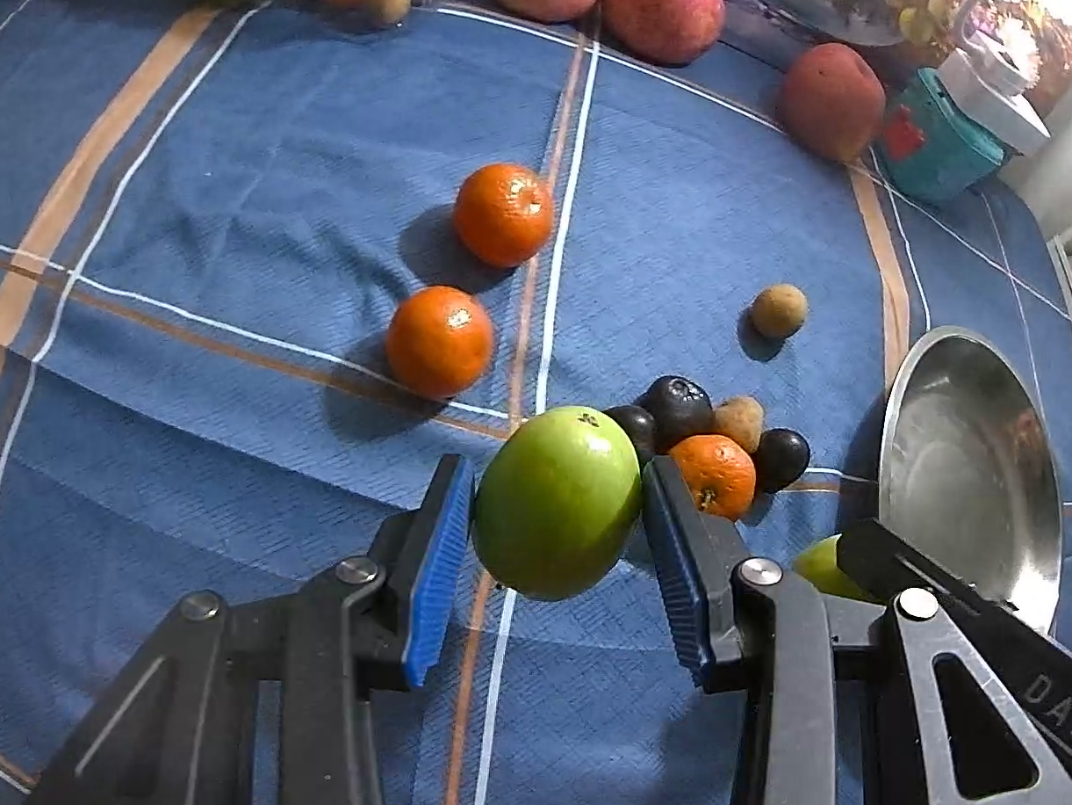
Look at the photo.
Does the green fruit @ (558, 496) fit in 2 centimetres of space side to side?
no
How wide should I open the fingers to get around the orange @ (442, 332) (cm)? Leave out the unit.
3
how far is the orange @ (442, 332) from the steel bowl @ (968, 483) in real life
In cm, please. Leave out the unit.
32
